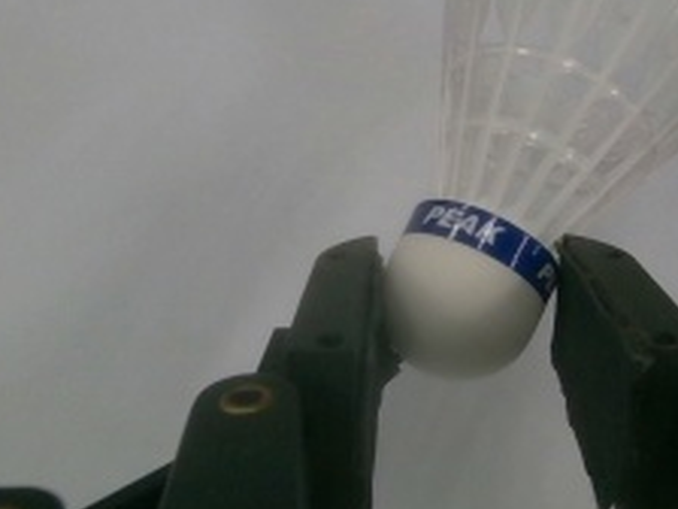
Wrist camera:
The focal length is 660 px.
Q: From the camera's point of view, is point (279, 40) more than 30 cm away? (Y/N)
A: N
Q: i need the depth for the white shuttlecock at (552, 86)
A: 8.8 cm
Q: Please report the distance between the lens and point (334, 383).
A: 7.5 cm
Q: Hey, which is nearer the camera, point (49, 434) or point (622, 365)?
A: point (622, 365)
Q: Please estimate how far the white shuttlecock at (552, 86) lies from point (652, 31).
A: 1.6 cm
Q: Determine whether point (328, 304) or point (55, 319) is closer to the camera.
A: point (328, 304)
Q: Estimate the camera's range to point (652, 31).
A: 8.7 cm
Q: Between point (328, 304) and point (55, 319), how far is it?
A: 10.7 cm
